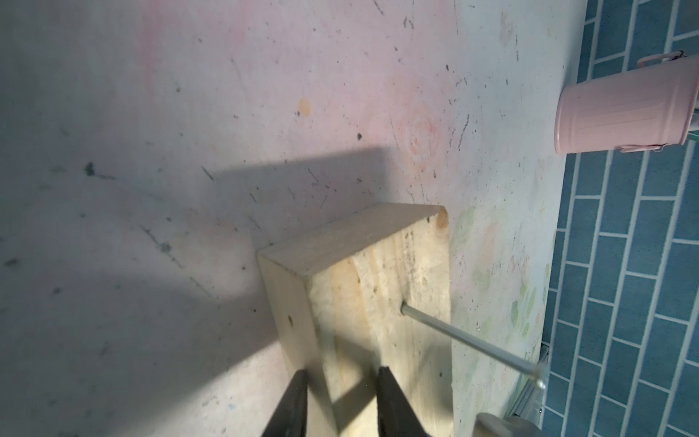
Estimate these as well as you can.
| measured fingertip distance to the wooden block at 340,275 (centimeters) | 4.4 |
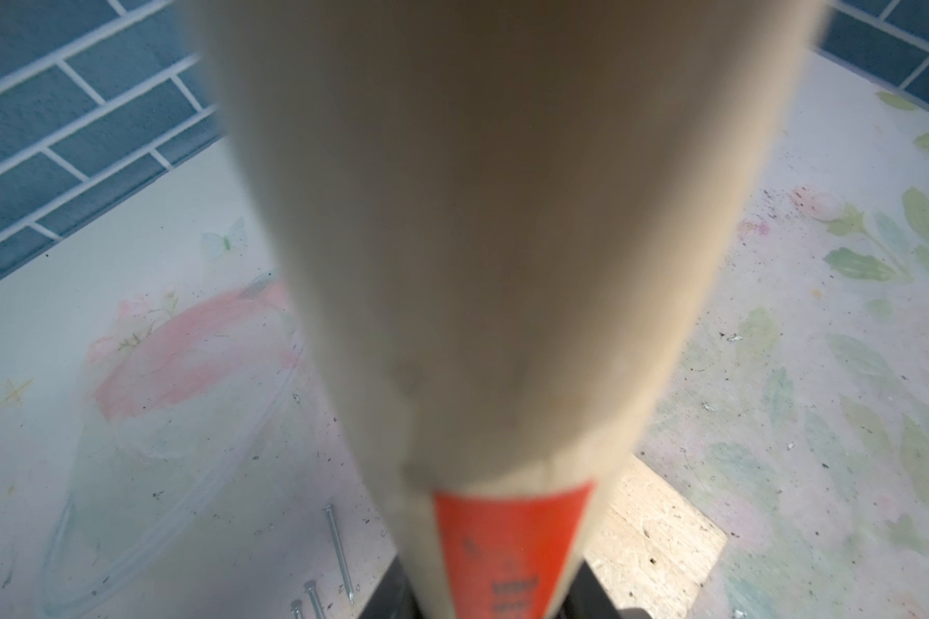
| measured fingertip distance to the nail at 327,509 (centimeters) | 19.3 |
